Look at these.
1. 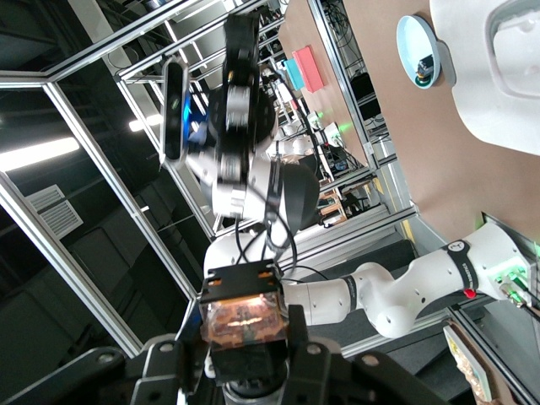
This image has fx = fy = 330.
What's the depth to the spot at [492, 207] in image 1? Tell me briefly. About 81.7 cm from the camera.
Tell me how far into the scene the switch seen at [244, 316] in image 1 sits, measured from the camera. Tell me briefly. 13.1 cm.
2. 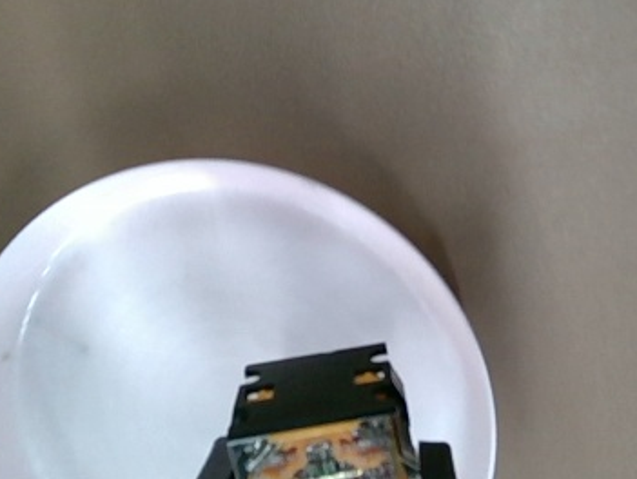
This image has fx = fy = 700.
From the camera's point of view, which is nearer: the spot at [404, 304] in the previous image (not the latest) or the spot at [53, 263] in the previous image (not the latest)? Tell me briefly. the spot at [404, 304] in the previous image (not the latest)
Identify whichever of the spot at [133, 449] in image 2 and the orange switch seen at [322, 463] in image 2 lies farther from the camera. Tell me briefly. Probably the spot at [133, 449] in image 2.
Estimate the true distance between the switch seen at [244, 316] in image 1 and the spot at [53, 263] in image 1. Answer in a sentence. The distance is about 102.1 cm.
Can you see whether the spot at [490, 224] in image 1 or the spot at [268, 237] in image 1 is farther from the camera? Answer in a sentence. The spot at [490, 224] in image 1 lies farther out.
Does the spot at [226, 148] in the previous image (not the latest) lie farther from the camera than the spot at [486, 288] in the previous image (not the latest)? No
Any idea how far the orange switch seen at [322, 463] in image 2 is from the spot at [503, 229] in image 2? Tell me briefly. Roughly 12.1 cm in a straight line.
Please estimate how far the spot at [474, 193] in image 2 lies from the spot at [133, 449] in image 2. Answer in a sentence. It's about 15.0 cm.
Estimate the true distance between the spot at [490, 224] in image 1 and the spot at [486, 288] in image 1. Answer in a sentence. I'd say 15.8 cm.
